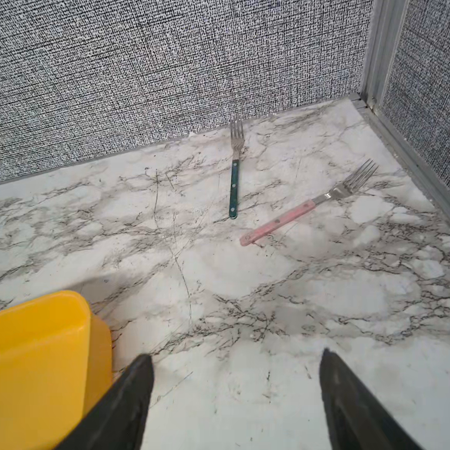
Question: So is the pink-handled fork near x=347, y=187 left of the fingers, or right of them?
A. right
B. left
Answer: A. right

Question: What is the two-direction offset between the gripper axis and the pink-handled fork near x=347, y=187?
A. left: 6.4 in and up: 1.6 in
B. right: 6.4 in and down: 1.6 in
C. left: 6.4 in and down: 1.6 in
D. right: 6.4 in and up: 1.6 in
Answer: B. right: 6.4 in and down: 1.6 in

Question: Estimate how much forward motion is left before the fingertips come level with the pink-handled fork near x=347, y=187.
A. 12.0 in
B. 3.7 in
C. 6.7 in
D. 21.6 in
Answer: A. 12.0 in

